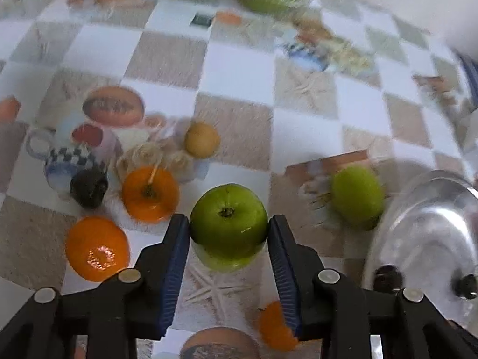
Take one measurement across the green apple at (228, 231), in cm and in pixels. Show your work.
Actual span ≈ 3.3 cm
Opposite edges: (228, 183), (228, 260)
Apparent span = 260 - 183 = 77 px
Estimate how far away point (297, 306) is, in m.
0.071
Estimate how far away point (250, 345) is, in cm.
16.0
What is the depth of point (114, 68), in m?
0.238
